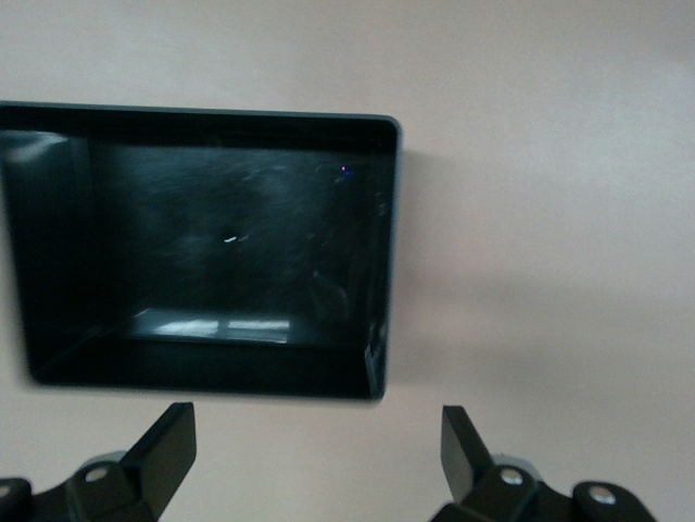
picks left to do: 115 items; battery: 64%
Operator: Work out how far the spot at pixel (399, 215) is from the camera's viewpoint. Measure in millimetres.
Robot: 430 millimetres from the camera.
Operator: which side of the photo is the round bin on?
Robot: the bin is on the left, but it's rectangular, not round.
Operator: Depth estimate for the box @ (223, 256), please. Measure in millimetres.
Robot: It's roughly 441 millimetres from the lens.
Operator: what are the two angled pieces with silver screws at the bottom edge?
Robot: the gripper's fingers
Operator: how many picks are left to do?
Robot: 115 items
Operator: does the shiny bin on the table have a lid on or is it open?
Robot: it's open
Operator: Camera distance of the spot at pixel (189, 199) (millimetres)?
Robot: Roughly 429 millimetres from the viewpoint.
